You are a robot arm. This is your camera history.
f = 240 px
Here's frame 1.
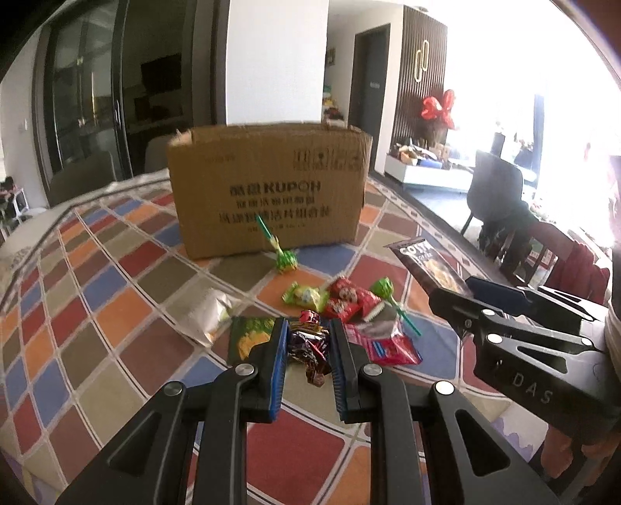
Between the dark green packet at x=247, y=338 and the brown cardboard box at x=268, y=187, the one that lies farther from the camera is the brown cardboard box.
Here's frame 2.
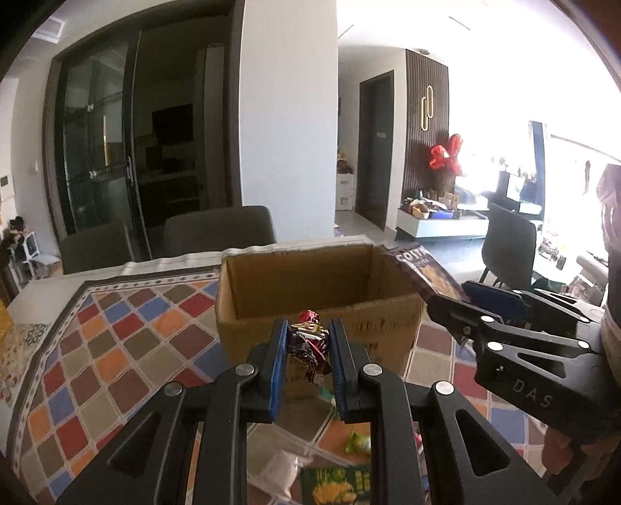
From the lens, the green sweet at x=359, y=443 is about 8.4 inches away.
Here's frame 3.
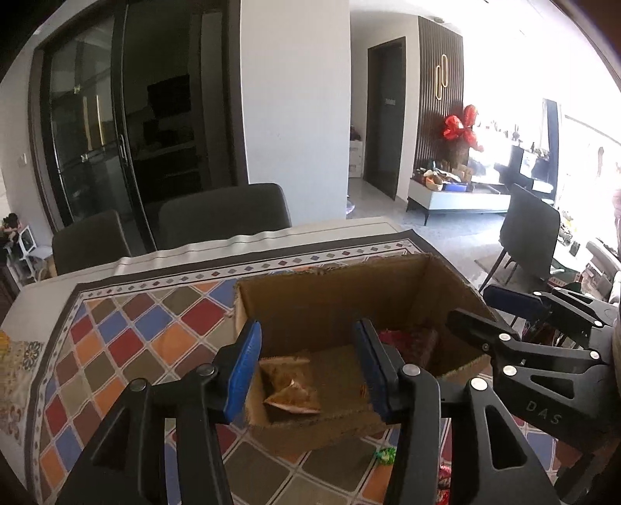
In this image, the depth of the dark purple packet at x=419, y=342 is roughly 10.6 inches.
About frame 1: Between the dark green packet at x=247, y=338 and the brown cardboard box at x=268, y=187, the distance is 6.3 inches.
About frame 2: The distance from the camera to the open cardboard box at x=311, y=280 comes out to 14.5 inches.
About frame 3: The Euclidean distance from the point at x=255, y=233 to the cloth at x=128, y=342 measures 16.5 inches.
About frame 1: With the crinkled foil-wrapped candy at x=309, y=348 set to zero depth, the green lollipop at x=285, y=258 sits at 6.5 inches.
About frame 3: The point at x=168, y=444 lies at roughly 7.9 inches from the camera.
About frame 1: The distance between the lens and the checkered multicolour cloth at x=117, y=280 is 9.9 inches.
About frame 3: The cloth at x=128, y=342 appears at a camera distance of 12.8 inches.
